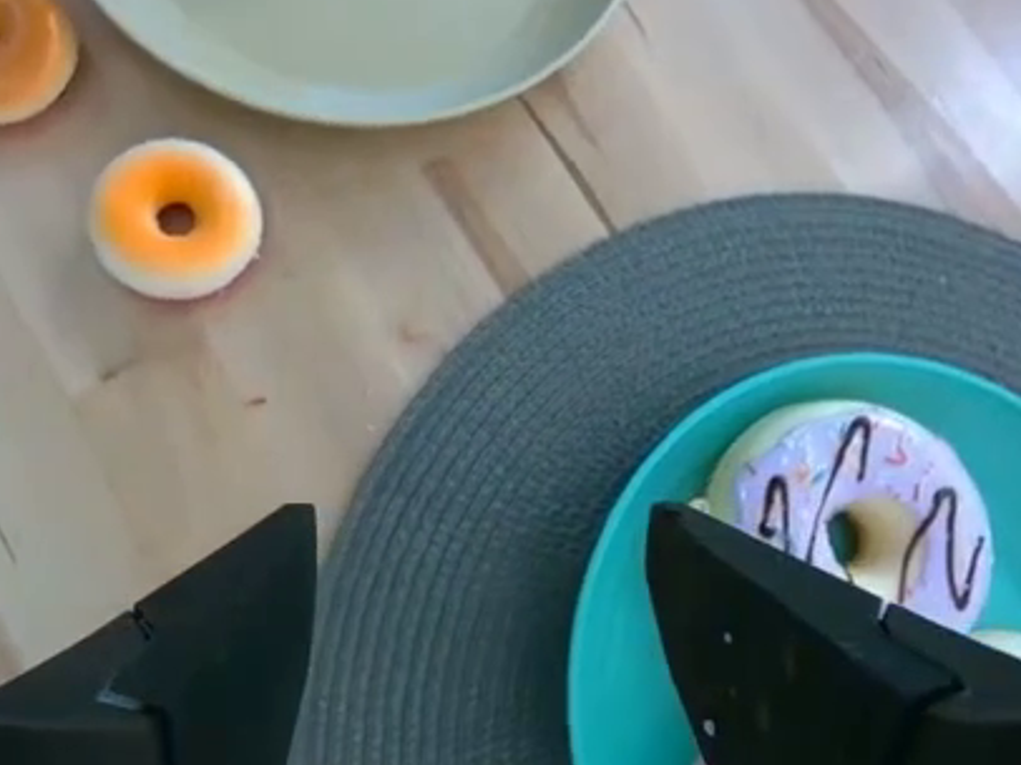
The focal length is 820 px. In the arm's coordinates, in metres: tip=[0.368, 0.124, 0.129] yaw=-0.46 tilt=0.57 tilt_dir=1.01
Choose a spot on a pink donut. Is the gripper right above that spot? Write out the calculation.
Pink donut: pixel (853, 527)
Spot straight below the gripper: (427, 563)
Error right in the image: about 0.123 m
Error up in the image: about 0.011 m
Image right, in the arm's axes = (cos(yaw), sin(yaw)) = (cos(-0.46), sin(-0.46)) = (0.896, -0.444)
Image up, in the arm's axes = (-sin(yaw), cos(yaw)) = (0.444, 0.896)
Move = error right * image right + error up * image up = 0.123 * (0.896, -0.444) + 0.011 * (0.444, 0.896) = (0.115, -0.045) m
Target = tip + move = (0.368, 0.124) + (0.115, -0.045) = (0.483, 0.079) m
Distance to move = sqrt(0.115^2 + (-0.045)^2) = 0.123 m
Lined up (within 0.02 m)? 0.123 >= 0.02, so no
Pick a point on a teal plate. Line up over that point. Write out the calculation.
Teal plate: pixel (632, 640)
Spot straight below the gripper: (427, 563)
Error right in the image: about 0.059 m
Error up in the image: about -0.021 m
Image right, in the arm's axes = (cos(yaw), sin(yaw)) = (cos(-0.46), sin(-0.46)) = (0.896, -0.444)
Image up, in the arm's axes = (-sin(yaw), cos(yaw)) = (0.444, 0.896)
Move = error right * image right + error up * image up = 0.059 * (0.896, -0.444) + (-0.021) * (0.444, 0.896) = (0.044, -0.045) m
Target = tip + move = (0.368, 0.124) + (0.044, -0.045) = (0.412, 0.079) m
Distance to move = sqrt(0.044^2 + (-0.045)^2) = 0.063 m
Lined up to begin with (within 0.02 m)? 0.063 >= 0.02, so no
